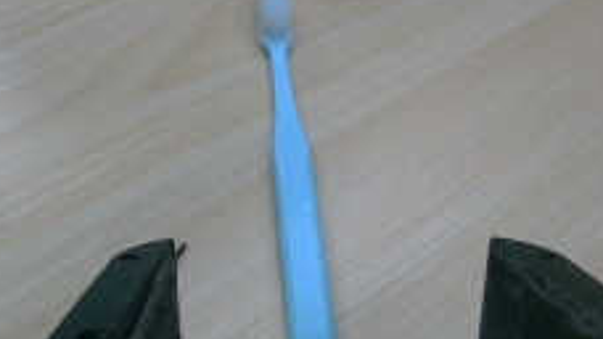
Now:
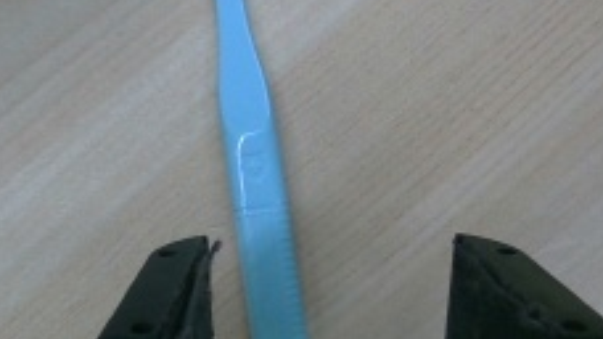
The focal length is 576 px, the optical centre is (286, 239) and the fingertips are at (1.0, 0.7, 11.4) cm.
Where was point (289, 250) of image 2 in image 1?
[318, 247]
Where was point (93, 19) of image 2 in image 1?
[189, 109]
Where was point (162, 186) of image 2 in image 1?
[223, 204]
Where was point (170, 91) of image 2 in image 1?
[236, 151]
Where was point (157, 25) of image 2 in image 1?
[232, 113]
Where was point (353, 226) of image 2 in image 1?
[370, 241]
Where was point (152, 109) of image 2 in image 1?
[224, 158]
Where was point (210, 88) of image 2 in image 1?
[265, 149]
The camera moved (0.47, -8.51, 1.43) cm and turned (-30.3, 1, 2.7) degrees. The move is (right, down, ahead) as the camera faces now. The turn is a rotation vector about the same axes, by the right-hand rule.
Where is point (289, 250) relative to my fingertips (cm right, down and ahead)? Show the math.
In image 1: (318, 247)
Lens distortion: small
Without the rotation = (318, 247) rotated by (30.3, -1, -2.7) degrees = (304, -88)
Shift in y = -88 - 250 = -338 px
Pixels from centre = -88 - 239 = -327 px
Depth = (focal length · move down - pixels from centre · move ahead) / shift = (576 · (-8.51) - (-327) · 1.43) / (-338) = (-4901.76 - (-467.61)) / (-338) = -4434.15 / (-338) = 13.1 cm
Right of the camera = (x - centre x) · depth / focal length = (289 - 286) · 13.1 / 576 = 0.1 cm
Down from the camera = (y - centre y) · depth / focal length = (250 - 239) · 13.1 / 576 = 0.3 cm
From the fingertips = (right, down, depth) - fingertips = (0.1, 0.3, 13.1) - (1.0, 0.7, 11.4) = (-0.9, -0.4, 1.7) cm
Between the fingers? no
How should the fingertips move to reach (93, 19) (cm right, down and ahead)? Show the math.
In image 1: (189, 109)
Lens distortion: small
Without the rotation = (189, 109) rotated by (30.3, -1, -2.7) degrees = (127, -292)
Shift in y = -292 - 19 = -311 px
Pixels from centre = -292 - 239 = -531 px
Depth = (focal length · move down - pixels from centre · move ahead) / shift = (576 · (-8.51) - (-531) · 1.43) / (-311) = (-4901.76 - (-759.33)) / (-311) = -4142.43 / (-311) = 13.3 cm
Right of the camera = (x - centre x) · depth / focal length = (93 - 286) · 13.3 / 576 = -4.5 cm
Down from the camera = (y - centre y) · depth / focal length = (19 - 239) · 13.3 / 576 = -5.1 cm
From the fingertips = (right, down, depth) - fingertips = (-4.5, -5.1, 13.3) - (1.0, 0.7, 11.4) = (-5.5, -5.8, 1.9) cm
Between the fingers? no
